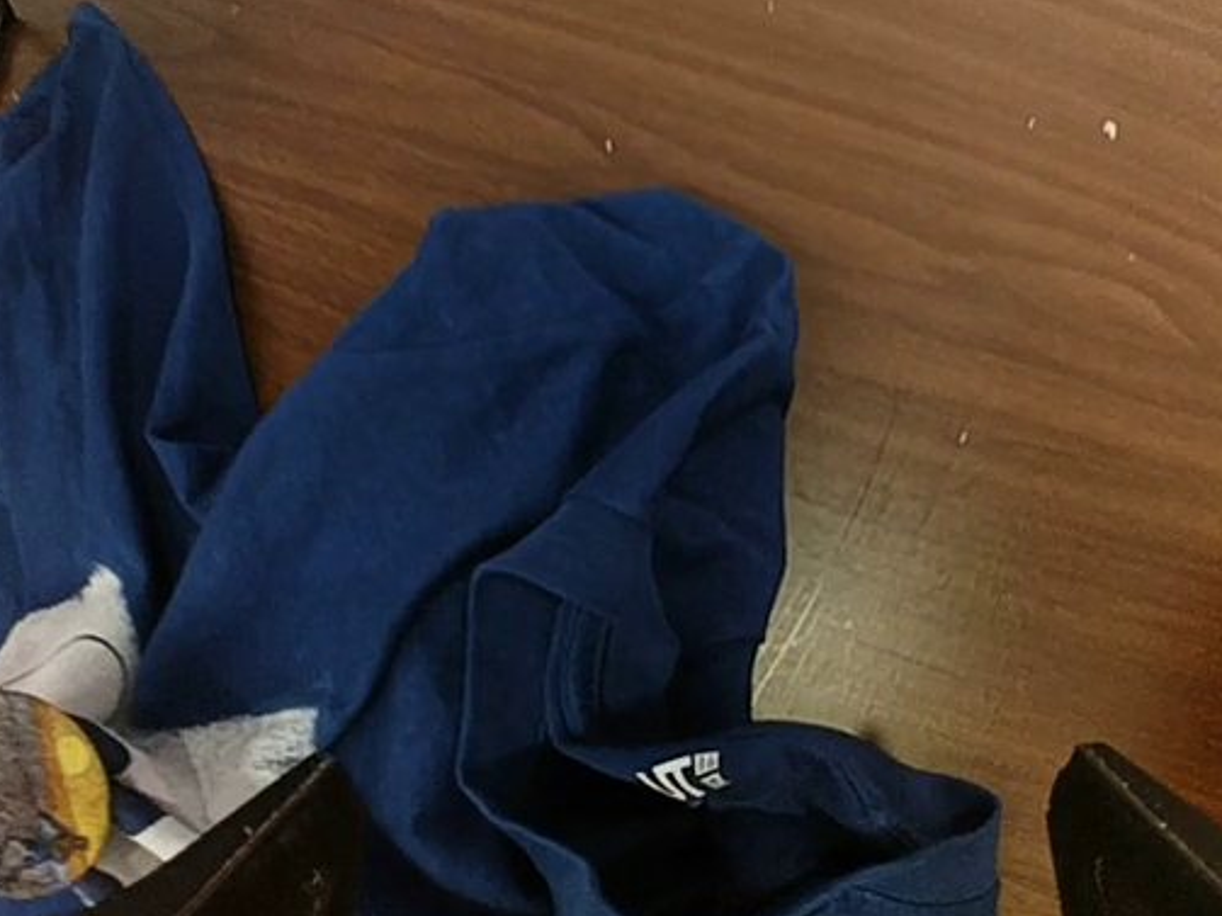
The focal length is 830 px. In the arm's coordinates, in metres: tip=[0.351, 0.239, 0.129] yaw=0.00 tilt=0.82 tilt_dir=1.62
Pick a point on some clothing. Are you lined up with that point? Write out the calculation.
Clothing: at (491, 552)
Where the gripper would land if it went straight down: (727, 769)
Offset right in the image ≈ -0.052 m
Offset up in the image ≈ 0.047 m
Image right, in the arm's axes = (cos(yaw), sin(yaw)) = (cos(0.00), sin(0.00)) = (1.000, 0.000)
Image up, in the arm's axes = (-sin(yaw), cos(yaw)) = (0.000, 1.000)
Move = offset right × image right + offset up × image up = -0.052 × (1.000, 0.000) + 0.047 × (0.000, 1.000) = (-0.052, 0.047) m
Goal = tip + move = (0.351, 0.239) + (-0.052, 0.047) = (0.299, 0.286) m
Length of the move = √((-0.052)² + 0.047²) = 0.070 m
Lined up (within 0.02 m)? 0.070 ≥ 0.02, so no
